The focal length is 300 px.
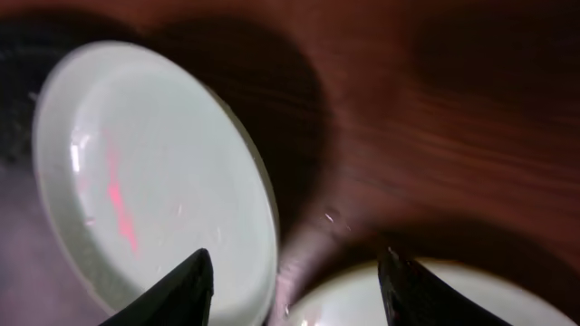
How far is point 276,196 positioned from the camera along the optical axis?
19.1cm

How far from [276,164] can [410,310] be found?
0.133 metres

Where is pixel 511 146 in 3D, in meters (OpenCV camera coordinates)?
(0.118, -0.008, 0.153)

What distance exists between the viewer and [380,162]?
0.561ft

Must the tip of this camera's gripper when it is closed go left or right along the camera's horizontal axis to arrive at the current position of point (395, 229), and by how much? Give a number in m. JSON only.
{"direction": "right", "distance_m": 0.065}

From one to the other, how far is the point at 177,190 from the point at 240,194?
0.047m

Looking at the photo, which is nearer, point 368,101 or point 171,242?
point 368,101

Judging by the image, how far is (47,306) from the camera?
0.855 feet

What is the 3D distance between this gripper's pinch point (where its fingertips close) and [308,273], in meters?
0.106

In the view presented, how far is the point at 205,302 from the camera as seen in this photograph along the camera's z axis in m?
0.090

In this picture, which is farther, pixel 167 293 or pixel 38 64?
pixel 38 64

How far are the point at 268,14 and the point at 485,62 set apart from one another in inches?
4.78

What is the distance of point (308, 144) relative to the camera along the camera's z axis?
0.591 feet

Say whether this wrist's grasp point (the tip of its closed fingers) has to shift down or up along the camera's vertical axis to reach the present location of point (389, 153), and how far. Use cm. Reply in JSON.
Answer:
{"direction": "up", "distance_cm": 4.0}

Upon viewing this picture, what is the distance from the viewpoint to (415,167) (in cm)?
16.6

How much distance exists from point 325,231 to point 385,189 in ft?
0.149

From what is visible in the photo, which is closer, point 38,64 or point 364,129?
point 364,129

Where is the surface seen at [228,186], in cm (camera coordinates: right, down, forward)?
(-3.8, 1.6, 19.0)

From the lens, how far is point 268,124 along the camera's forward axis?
0.607 ft

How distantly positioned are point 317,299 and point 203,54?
0.171 meters

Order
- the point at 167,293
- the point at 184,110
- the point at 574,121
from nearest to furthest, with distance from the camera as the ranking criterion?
the point at 167,293, the point at 574,121, the point at 184,110

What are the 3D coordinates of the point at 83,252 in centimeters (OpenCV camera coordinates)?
(-16.2, 7.2, 23.2)

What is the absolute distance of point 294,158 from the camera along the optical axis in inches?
7.25

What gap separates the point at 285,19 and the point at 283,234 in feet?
0.437

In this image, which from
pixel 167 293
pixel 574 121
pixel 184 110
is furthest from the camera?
pixel 184 110

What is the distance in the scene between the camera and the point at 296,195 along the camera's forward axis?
187 millimetres

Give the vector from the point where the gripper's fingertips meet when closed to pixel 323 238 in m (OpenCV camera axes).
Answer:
(0.023, 0.014, 0.092)
